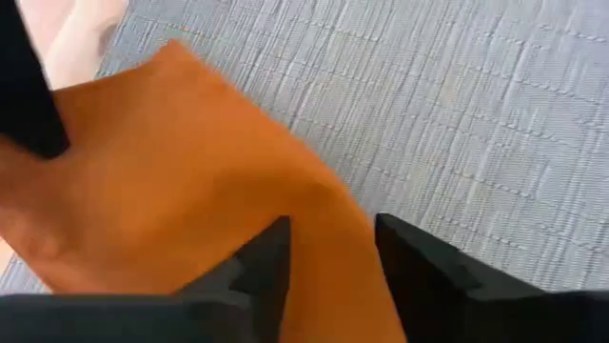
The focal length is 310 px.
Question: In the direction the gripper is pointing, how far off is the orange napkin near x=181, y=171?
Answer: 4.6 cm

Question: Sideways and up-down adjustment to point the claw at the orange napkin?
Answer: left by 7.2 cm and up by 0.5 cm

